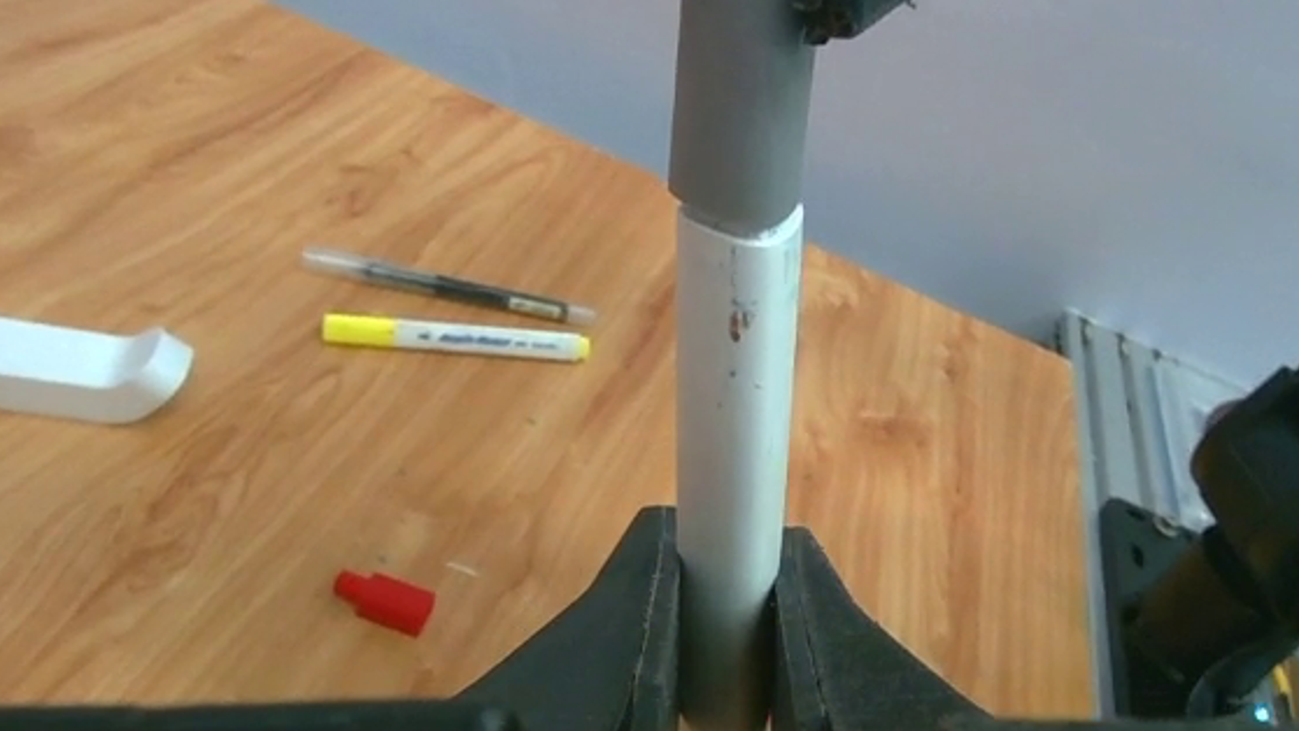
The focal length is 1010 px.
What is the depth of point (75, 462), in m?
0.355
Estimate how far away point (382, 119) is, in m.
0.597
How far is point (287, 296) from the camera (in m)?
0.456
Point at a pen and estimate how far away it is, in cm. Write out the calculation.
Pixel: (348, 329)
Endpoints: (322, 328), (588, 347)
Apparent span = sqrt((588 - 322)^2 + (347 - 328)^2) = 267 px
True span ≈ 12.1 cm
Distance = focal length * true span / apparent span = 1010 * 12.1 / 267 = 45.8 cm
